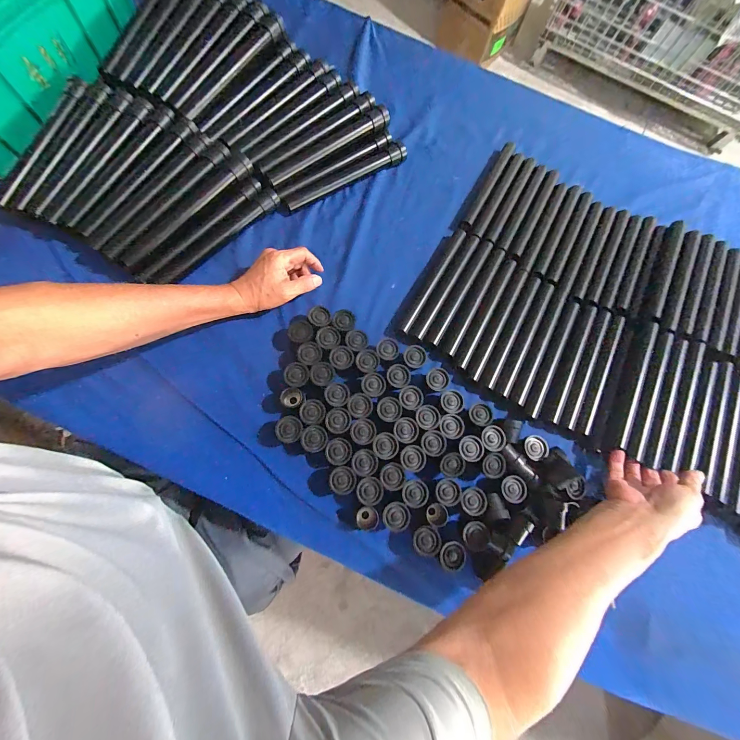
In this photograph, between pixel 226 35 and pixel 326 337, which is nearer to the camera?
pixel 326 337

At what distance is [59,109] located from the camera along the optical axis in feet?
1.590

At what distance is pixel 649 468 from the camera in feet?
1.412

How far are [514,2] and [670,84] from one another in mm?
795

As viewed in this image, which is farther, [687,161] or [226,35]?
[687,161]

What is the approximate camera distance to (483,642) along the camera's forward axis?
10.09 inches

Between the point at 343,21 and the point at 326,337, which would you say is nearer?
the point at 326,337

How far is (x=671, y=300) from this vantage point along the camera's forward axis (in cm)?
50.5

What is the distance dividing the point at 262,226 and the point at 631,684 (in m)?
0.807

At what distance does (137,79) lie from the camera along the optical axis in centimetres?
49.2

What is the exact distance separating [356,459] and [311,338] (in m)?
0.184

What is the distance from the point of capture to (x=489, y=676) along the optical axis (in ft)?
0.779

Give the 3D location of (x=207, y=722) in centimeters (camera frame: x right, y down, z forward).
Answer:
(-9.2, 20.0, 17.6)

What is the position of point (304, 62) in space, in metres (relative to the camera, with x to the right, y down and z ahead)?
(-0.117, -0.544, 0.550)

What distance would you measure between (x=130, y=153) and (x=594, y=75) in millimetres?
2126

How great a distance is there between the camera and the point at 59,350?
310mm

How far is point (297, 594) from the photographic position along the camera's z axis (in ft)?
3.305

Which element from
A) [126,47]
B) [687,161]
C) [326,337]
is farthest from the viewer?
[687,161]

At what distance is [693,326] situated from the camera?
0.492m

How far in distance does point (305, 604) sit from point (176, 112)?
1259 mm

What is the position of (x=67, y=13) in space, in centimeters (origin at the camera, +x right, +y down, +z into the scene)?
(-46.1, -54.4, 47.3)

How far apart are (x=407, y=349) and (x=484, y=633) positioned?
1.077ft

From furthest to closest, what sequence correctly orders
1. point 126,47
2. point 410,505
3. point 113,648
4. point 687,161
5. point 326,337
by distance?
point 687,161 → point 126,47 → point 326,337 → point 410,505 → point 113,648
